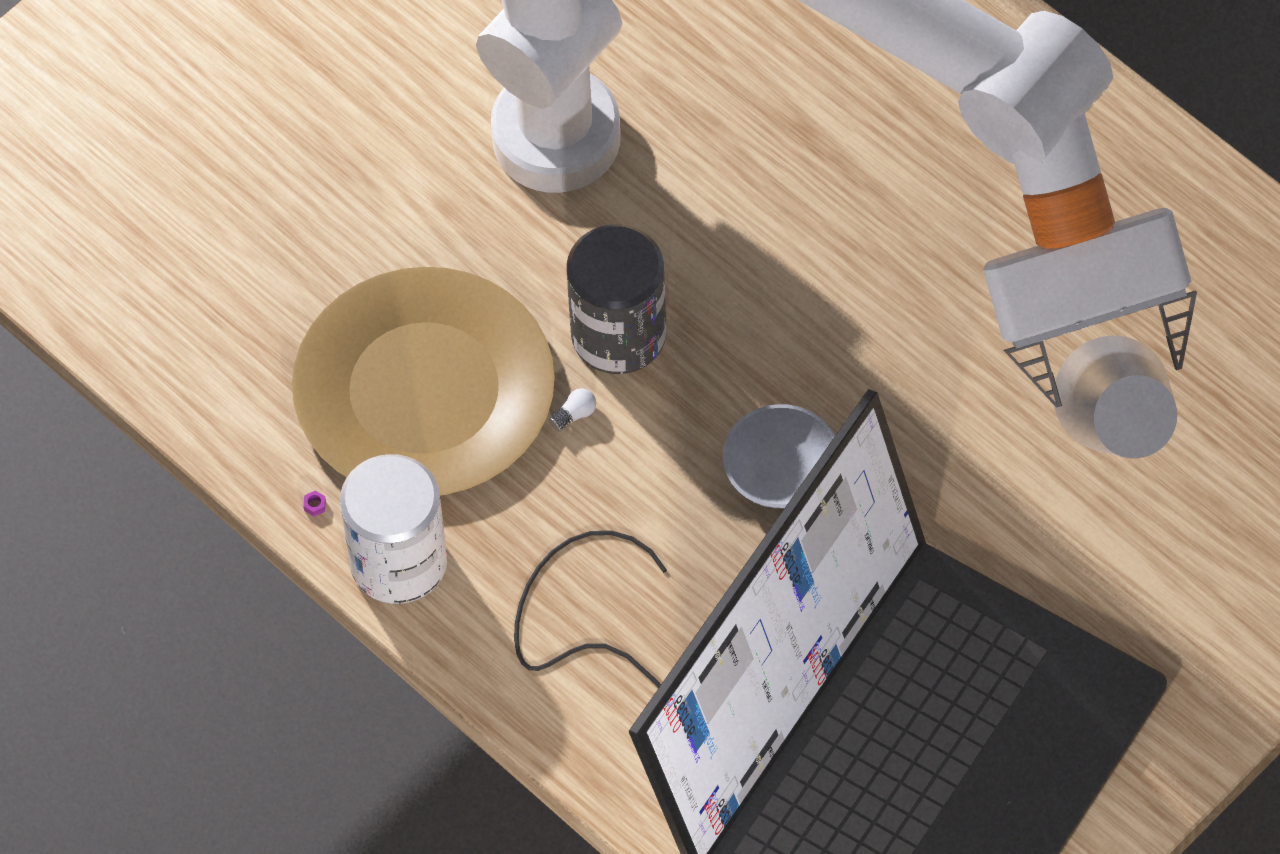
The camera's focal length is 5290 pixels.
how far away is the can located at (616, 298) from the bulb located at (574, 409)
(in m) 0.11m
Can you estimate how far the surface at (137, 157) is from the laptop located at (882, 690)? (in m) 0.75m
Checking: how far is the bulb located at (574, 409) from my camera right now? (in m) 4.05m
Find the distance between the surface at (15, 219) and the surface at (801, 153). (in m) 0.62m
